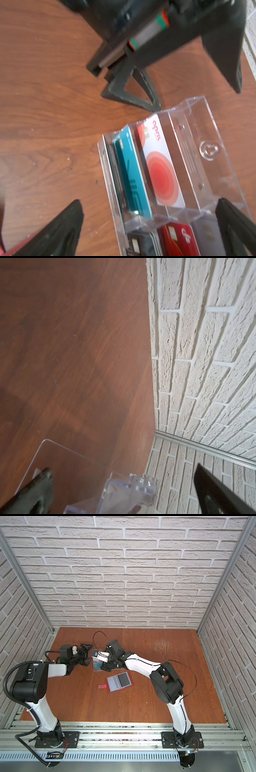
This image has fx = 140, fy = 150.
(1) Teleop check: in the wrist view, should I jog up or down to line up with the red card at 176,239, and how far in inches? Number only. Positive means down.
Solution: 2.8
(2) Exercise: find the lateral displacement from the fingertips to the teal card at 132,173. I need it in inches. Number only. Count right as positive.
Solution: -0.7
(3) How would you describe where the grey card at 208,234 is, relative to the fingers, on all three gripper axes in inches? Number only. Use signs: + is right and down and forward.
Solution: [2.2, 2.2, 0.5]
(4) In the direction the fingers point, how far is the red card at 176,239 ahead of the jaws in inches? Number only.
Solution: 0.7
